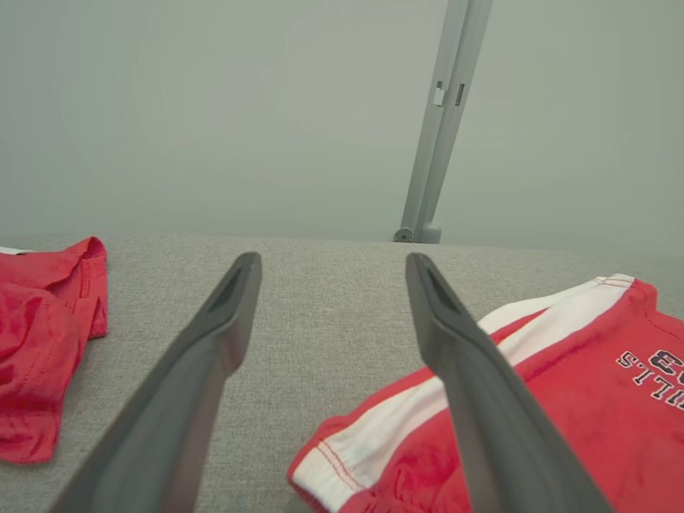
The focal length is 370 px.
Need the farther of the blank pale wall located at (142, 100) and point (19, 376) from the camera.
blank pale wall located at (142, 100)
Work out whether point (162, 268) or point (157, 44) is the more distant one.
point (157, 44)
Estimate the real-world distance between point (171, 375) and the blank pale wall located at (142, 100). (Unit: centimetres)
60.1
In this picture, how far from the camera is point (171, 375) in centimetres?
6.5
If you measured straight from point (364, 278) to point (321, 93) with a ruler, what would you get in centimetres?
36.8
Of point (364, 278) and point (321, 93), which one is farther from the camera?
point (321, 93)
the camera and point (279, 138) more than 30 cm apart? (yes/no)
yes
